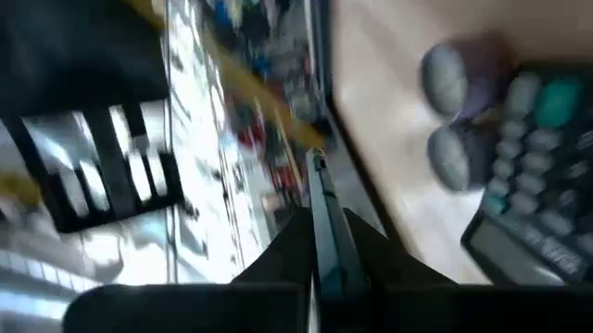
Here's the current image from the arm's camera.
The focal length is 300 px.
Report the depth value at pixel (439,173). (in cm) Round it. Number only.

28

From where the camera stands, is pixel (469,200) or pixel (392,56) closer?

pixel (469,200)

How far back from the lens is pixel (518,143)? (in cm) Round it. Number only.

19

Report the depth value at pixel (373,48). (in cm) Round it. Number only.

43

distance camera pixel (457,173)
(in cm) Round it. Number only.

25

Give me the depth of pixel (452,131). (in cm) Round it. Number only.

24

